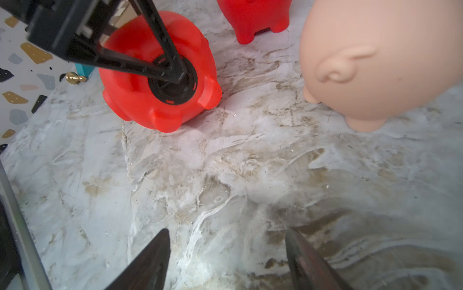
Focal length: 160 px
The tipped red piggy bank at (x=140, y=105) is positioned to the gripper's left.
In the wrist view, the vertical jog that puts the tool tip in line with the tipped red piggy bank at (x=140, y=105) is five centimetres up.
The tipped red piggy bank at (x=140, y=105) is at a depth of fifteen centimetres.
